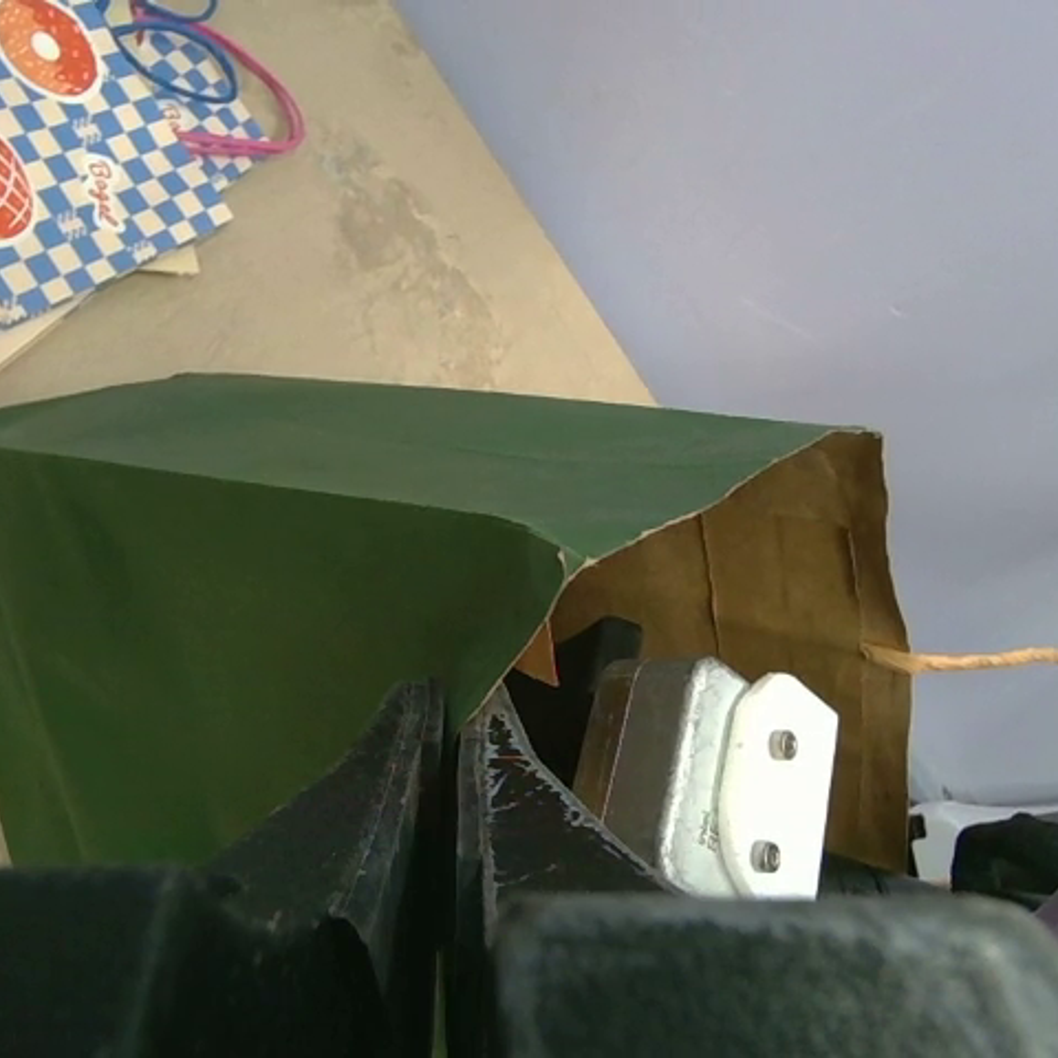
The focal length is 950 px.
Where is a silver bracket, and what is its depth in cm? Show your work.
Position in the image: (710, 759)
Endpoints: (580, 762), (827, 792)
Size in the image = √((827 - 580)² + (792 - 762)²) = 249 px
True size ≈ 4.5 cm
Distance from the camera = focal length · true size / size in the image = 950 · 4.5 / 249 = 17.2 cm
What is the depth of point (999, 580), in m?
0.721
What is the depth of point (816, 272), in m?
0.661
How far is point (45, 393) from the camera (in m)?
0.404
